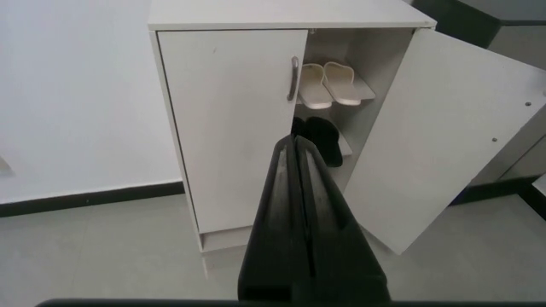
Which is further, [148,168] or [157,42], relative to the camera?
[148,168]

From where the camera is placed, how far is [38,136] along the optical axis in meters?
0.77

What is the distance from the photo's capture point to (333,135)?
0.83 meters

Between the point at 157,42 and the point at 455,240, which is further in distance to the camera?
the point at 455,240

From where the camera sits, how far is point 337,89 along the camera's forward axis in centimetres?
64.8

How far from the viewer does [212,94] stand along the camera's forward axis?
18.86 inches

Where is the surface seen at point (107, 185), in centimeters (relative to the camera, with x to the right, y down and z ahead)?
(-56.3, 10.1, 95.7)

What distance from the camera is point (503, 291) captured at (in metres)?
0.95

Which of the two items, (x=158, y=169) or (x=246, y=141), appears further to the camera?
(x=158, y=169)

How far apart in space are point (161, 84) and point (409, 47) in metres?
0.45

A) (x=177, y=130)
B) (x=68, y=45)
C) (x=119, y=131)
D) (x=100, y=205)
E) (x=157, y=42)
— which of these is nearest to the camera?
(x=157, y=42)

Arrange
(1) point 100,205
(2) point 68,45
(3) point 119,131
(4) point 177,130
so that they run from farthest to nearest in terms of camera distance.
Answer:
(1) point 100,205 → (3) point 119,131 → (2) point 68,45 → (4) point 177,130

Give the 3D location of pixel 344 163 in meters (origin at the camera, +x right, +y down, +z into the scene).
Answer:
(0.224, 0.022, 0.865)

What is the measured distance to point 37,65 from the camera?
0.64 m

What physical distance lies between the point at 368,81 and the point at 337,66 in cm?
9.8

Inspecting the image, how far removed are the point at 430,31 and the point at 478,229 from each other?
95.1 cm

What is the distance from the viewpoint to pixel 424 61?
1.718 ft

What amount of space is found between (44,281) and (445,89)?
1.16 meters

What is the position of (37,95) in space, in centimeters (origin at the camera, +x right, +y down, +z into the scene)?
(-57.7, -14.9, 68.9)

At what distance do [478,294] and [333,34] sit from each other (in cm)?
96.0

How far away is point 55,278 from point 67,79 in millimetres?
595

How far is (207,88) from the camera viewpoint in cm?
46.8

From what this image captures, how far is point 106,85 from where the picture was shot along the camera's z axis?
708 mm
